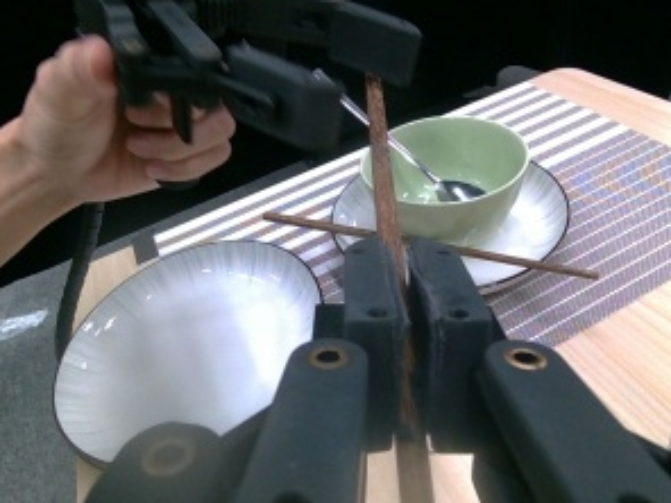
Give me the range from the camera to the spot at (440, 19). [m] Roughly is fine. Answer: about 1.47 m
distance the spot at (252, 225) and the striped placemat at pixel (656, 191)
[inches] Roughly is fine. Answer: about 14 in
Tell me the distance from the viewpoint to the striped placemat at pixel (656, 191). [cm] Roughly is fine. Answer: about 39 cm
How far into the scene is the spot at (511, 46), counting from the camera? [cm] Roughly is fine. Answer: about 165 cm
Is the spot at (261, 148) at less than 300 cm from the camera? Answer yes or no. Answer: yes
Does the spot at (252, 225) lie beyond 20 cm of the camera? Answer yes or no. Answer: yes
